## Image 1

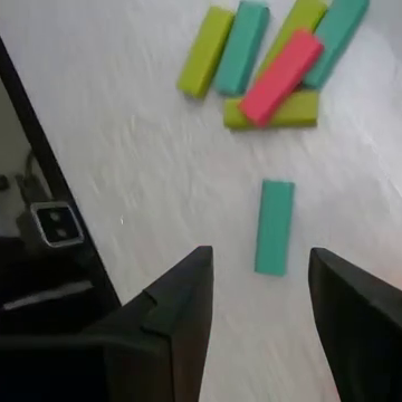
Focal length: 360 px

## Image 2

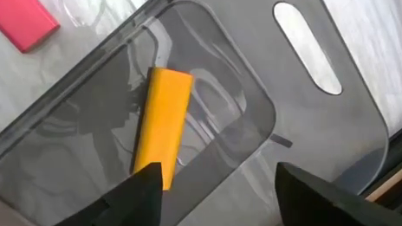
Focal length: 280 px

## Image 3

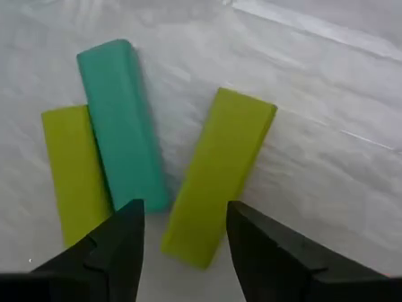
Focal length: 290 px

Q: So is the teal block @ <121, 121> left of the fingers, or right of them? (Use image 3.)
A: left
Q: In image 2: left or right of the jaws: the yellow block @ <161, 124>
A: left
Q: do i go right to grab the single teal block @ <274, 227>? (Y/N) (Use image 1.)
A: Y
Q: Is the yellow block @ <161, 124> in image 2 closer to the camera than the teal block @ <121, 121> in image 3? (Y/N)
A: N
